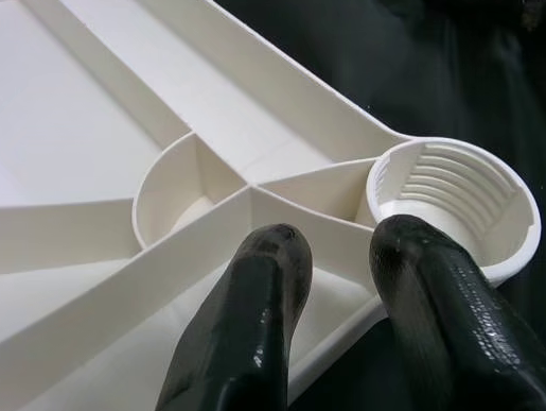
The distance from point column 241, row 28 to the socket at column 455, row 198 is 13.2 centimetres.
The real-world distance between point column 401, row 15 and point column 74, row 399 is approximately 25.4 centimetres.
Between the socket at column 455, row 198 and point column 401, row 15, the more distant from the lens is point column 401, row 15.
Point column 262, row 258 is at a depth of 7.5 centimetres.
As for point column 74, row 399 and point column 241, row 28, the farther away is point column 241, row 28.
